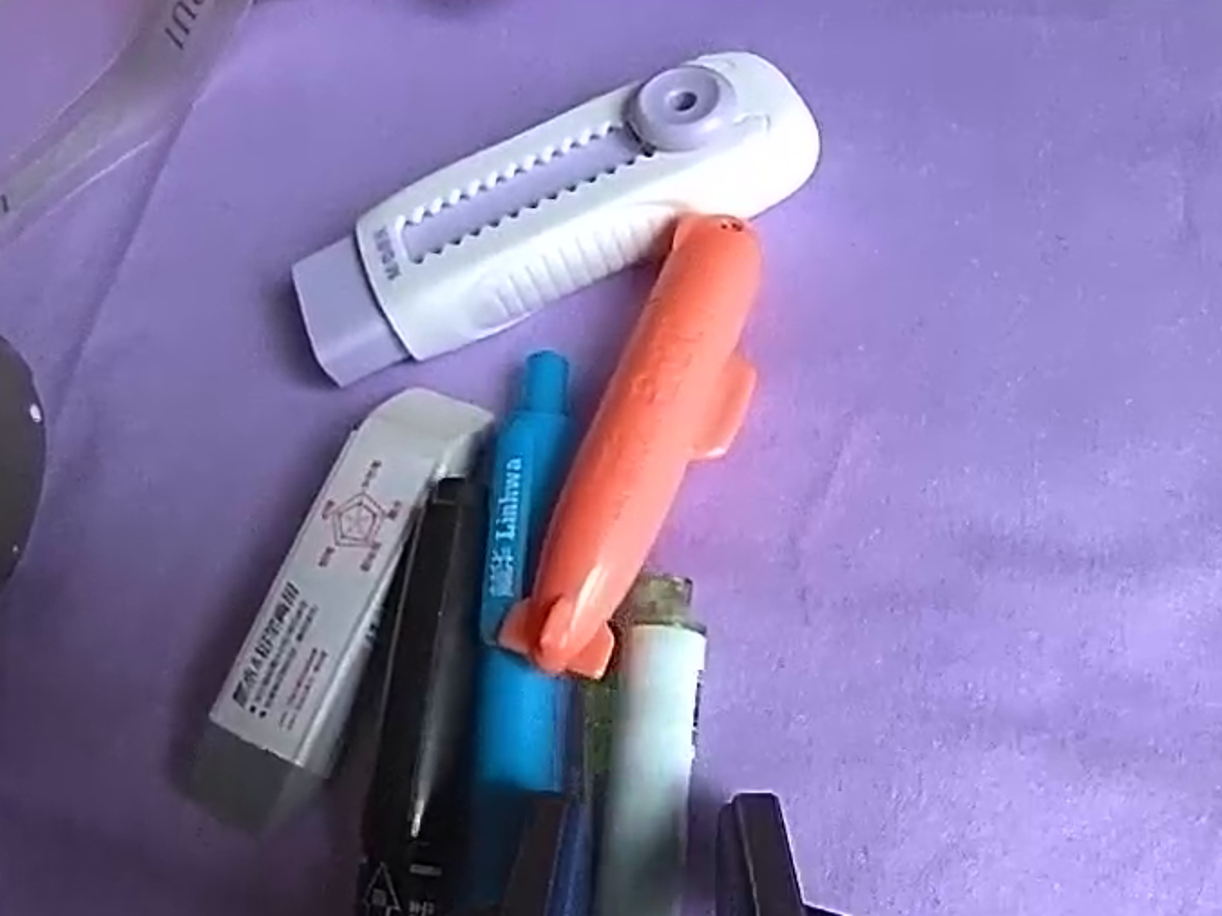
Input: Compared with the black pen seen at (x=415, y=715), does the white correction tape have more room between it and the photo's top edge?
Output: No
Input: If the robot clears objects from right to left in the image, which does it pick first, the white eraser or the white correction tape?
Output: The white correction tape
Input: If y counts upward from the bottom of the image, does max(y of the white correction tape, y of the white eraser) equal the y of the white correction tape?
Output: Yes
Input: If you packed items into a bag while scanning the picture left to right, would the white correction tape go in after the white eraser?
Output: Yes
